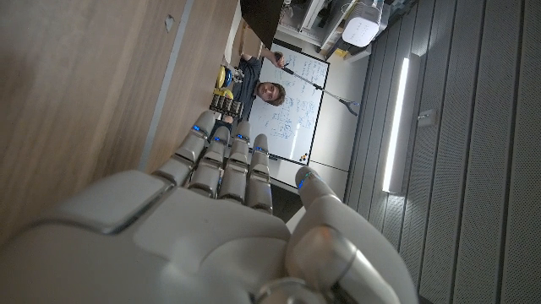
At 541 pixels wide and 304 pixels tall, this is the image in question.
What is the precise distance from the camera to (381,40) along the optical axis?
2.421m

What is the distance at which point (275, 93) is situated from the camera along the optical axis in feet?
5.645

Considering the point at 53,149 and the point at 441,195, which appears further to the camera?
the point at 441,195

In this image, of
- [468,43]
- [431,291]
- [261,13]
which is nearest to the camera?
[261,13]

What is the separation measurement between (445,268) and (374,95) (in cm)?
175.1

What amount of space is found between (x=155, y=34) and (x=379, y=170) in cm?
211.7

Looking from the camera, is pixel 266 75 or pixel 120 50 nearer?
pixel 120 50

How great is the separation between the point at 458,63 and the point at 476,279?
1.357 meters

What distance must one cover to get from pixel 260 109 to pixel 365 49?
1.531 m

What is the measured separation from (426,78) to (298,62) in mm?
1199

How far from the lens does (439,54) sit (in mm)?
1580

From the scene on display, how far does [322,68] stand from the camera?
2176 millimetres

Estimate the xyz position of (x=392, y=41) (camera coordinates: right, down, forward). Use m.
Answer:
(1.484, -1.253, 2.211)

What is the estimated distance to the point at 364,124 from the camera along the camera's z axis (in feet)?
7.545

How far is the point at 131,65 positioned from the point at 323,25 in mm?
2712

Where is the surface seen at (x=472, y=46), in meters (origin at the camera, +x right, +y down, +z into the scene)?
(1.474, -0.732, 1.341)

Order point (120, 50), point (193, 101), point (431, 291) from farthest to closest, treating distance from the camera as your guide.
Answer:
point (431, 291), point (193, 101), point (120, 50)

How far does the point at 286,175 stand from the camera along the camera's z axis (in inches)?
84.34

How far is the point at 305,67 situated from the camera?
2.145 m

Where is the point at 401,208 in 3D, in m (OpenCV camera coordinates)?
(1.108, 0.391, 1.536)

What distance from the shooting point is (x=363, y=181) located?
81.21 inches

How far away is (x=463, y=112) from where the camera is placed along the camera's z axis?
4.231ft

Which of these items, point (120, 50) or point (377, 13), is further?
point (377, 13)
